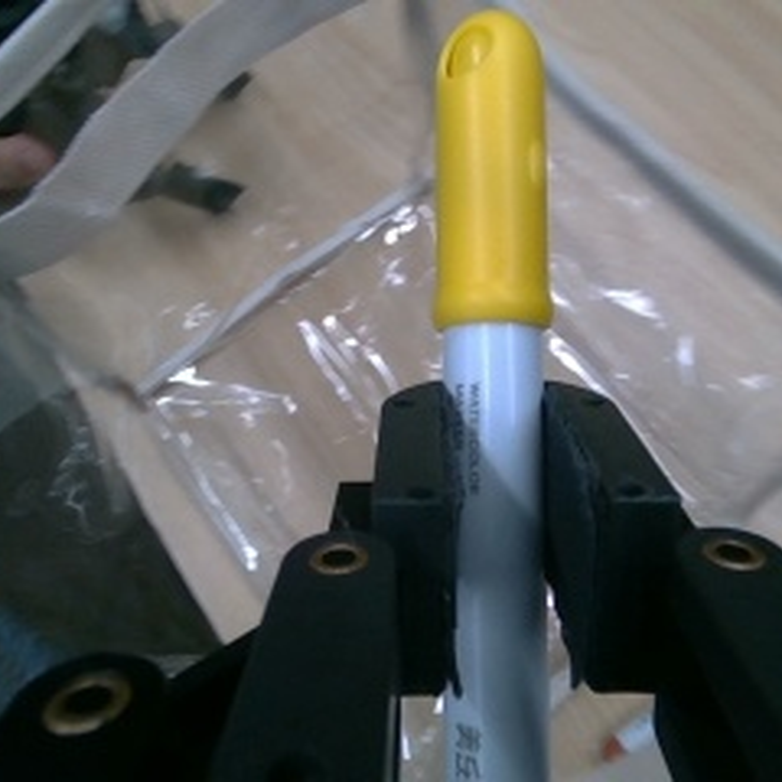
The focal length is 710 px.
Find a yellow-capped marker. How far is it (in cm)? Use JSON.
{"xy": [493, 187], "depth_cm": 10.7}
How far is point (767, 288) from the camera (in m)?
0.368
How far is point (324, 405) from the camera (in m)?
0.357
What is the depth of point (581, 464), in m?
0.083
